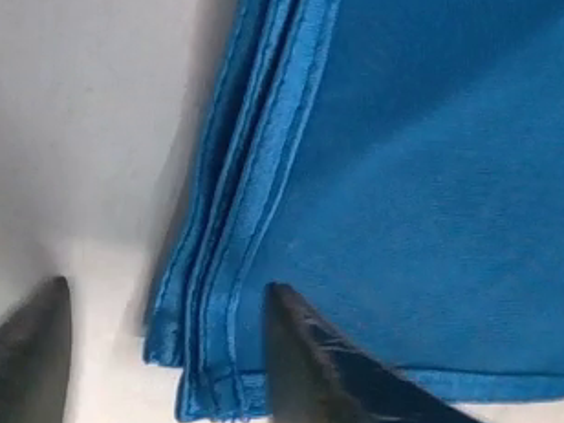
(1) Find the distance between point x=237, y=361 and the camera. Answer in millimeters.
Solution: Around 172 millimeters
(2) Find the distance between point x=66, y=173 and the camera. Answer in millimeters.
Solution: Around 138 millimeters
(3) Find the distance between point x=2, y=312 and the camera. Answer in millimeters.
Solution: Around 144 millimeters
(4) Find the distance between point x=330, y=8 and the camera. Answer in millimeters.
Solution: Around 143 millimeters
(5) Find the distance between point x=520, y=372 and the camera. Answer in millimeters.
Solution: Around 222 millimeters
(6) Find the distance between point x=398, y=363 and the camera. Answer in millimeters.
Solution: Around 198 millimeters
